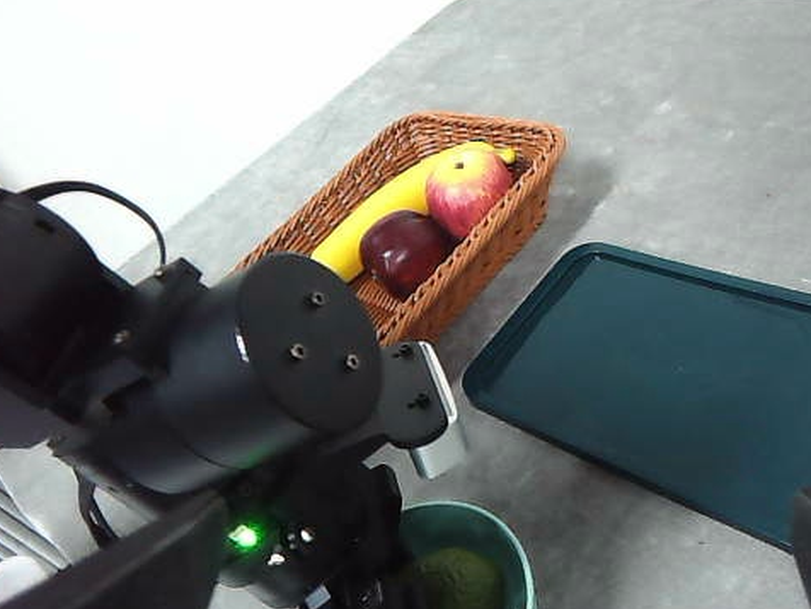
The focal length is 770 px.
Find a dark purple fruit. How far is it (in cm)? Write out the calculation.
Pixel: (401, 248)
Edge pixels: (376, 276), (433, 218)
Apparent size = √((433 - 376)² + (276 - 218)²) = 81 px
Physical size ≈ 6.2 cm
Depth = focal length · physical size / apparent size = 770 · 6.2 / 81 = 58.9 cm
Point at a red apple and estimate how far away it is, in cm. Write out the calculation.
Pixel: (469, 190)
Edge pixels: (435, 219), (498, 152)
Apparent size = √((498 - 435)² + (219 - 152)²) = 92 px
Physical size ≈ 7.2 cm
Depth = focal length · physical size / apparent size = 770 · 7.2 / 92 = 60.3 cm
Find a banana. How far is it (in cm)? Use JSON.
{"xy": [382, 208], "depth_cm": 61.6}
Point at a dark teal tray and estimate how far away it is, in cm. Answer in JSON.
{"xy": [716, 384], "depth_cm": 46.4}
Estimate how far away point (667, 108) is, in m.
0.69
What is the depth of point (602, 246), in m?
0.58
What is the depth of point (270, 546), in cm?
29.1
